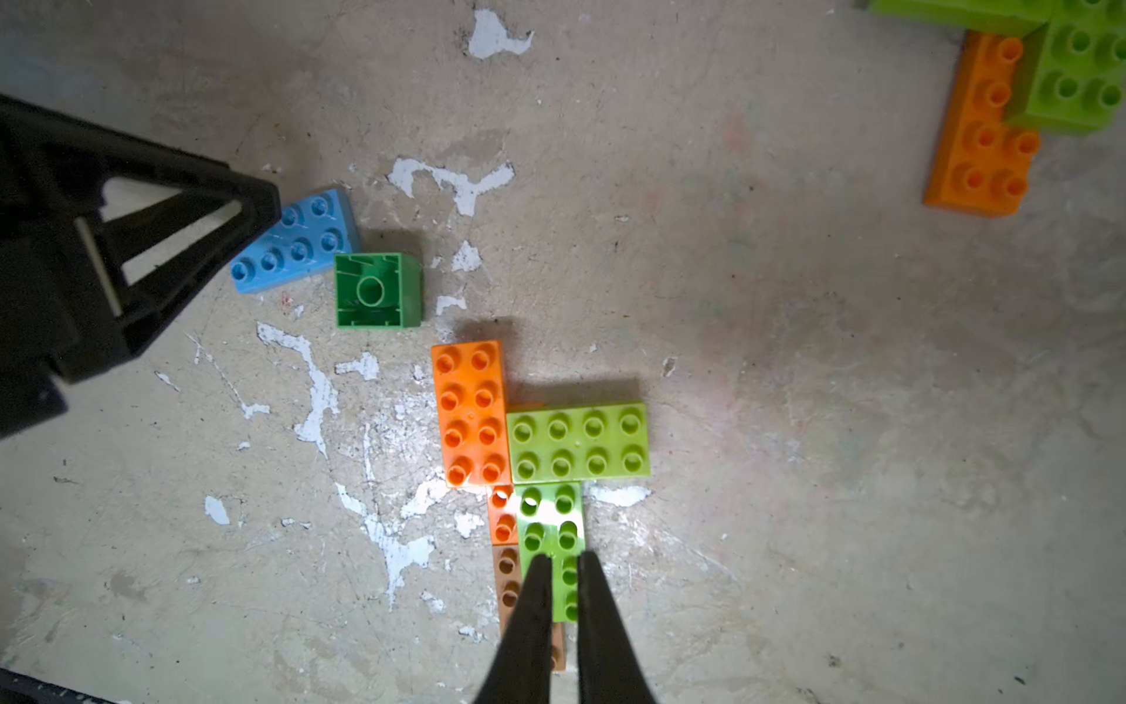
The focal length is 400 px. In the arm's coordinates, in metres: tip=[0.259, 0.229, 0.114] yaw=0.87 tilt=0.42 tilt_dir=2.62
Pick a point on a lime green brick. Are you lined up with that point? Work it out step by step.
Lime green brick: pixel (579, 448)
Going straight down, the gripper lands at: (578, 460)
Error right in the image ≈ 0.001 m
Error up in the image ≈ 0.005 m
Image right, in the arm's axes = (cos(yaw), sin(yaw)) = (cos(0.87), sin(0.87)) = (0.645, 0.764)
Image up, in the arm's axes = (-sin(yaw), cos(yaw)) = (-0.764, 0.645)
Move = error right × image right + error up × image up = 0.001 × (0.645, 0.764) + 0.005 × (-0.764, 0.645) = (-0.003, 0.004) m
New position = tip + move = (0.259, 0.229) + (-0.003, 0.004) = (0.256, 0.233) m
Length of the move = √((-0.003)² + 0.004²) = 0.005 m
Lined up (within 0.02 m)? 0.005 < 0.02, so yes
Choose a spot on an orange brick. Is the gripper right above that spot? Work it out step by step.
Orange brick: pixel (470, 415)
Going straight down, the gripper lands at: (578, 460)
Error right in the image ≈ -0.050 m
Error up in the image ≈ 0.018 m
Image right, in the arm's axes = (cos(yaw), sin(yaw)) = (cos(0.87), sin(0.87)) = (0.645, 0.764)
Image up, in the arm's axes = (-sin(yaw), cos(yaw)) = (-0.764, 0.645)
Move = error right × image right + error up × image up = -0.050 × (0.645, 0.764) + 0.018 × (-0.764, 0.645) = (-0.046, -0.027) m
New position = tip + move = (0.259, 0.229) + (-0.046, -0.027) = (0.213, 0.202) m
Length of the move = √((-0.046)² + (-0.027)²) = 0.053 m
Lined up (within 0.02 m)? 0.053 ≥ 0.02, so no
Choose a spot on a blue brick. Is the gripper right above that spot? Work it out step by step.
Blue brick: pixel (297, 241)
Going straight down, the gripper lands at: (578, 460)
Error right in the image ≈ -0.134 m
Error up in the image ≈ 0.094 m
Image right, in the arm's axes = (cos(yaw), sin(yaw)) = (cos(0.87), sin(0.87)) = (0.645, 0.764)
Image up, in the arm's axes = (-sin(yaw), cos(yaw)) = (-0.764, 0.645)
Move = error right × image right + error up × image up = -0.134 × (0.645, 0.764) + 0.094 × (-0.764, 0.645) = (-0.158, -0.042) m
New position = tip + move = (0.259, 0.229) + (-0.158, -0.042) = (0.101, 0.187) m
Length of the move = √((-0.158)² + (-0.042)²) = 0.163 m
Lined up (within 0.02 m)? 0.163 ≥ 0.02, so no
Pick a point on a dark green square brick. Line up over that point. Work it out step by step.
Dark green square brick: pixel (378, 291)
Going straight down, the gripper lands at: (578, 460)
Error right in the image ≈ -0.094 m
Error up in the image ≈ 0.071 m
Image right, in the arm's axes = (cos(yaw), sin(yaw)) = (cos(0.87), sin(0.87)) = (0.645, 0.764)
Image up, in the arm's axes = (-sin(yaw), cos(yaw)) = (-0.764, 0.645)
Move = error right × image right + error up × image up = -0.094 × (0.645, 0.764) + 0.071 × (-0.764, 0.645) = (-0.115, -0.026) m
New position = tip + move = (0.259, 0.229) + (-0.115, -0.026) = (0.144, 0.203) m
Length of the move = √((-0.115)² + (-0.026)²) = 0.118 m
Already lined up (within 0.02 m)? 0.118 ≥ 0.02, so no
